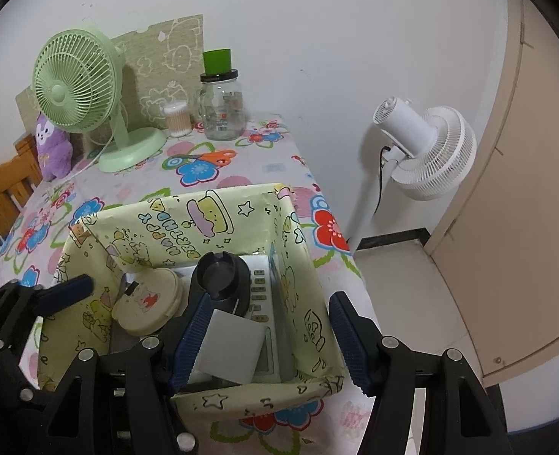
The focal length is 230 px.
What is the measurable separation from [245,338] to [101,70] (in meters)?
0.406

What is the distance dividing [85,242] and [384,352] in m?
0.230

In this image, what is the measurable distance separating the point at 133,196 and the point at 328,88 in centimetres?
52.0

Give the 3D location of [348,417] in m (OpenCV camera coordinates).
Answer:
(0.060, 0.157, 0.142)

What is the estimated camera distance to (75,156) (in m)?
0.455

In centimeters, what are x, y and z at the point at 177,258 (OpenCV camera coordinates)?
(-9.8, 2.9, 20.9)

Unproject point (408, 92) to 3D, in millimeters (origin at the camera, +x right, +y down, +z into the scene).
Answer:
(396, -412, 546)

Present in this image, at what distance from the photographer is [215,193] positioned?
0.576 ft

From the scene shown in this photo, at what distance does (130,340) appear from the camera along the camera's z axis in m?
0.167

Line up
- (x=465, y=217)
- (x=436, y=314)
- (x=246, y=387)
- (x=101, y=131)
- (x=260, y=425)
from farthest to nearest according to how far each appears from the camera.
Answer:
(x=436, y=314) > (x=465, y=217) > (x=101, y=131) > (x=260, y=425) > (x=246, y=387)

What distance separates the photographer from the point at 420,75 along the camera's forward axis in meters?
0.502

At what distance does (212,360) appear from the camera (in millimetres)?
127

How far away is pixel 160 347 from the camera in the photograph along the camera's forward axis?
0.224 feet

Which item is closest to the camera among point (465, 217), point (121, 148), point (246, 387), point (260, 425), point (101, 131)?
point (246, 387)

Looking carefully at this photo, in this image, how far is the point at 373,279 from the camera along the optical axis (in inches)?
41.45

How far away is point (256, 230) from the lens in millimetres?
206

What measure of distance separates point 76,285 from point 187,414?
0.119 metres

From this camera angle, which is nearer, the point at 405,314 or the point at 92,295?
the point at 92,295

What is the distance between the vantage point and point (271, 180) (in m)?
0.348

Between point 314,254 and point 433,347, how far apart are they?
100.0 centimetres

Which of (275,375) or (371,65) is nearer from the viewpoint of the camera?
(275,375)

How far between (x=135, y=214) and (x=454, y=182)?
1.929ft

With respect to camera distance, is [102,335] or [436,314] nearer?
[102,335]
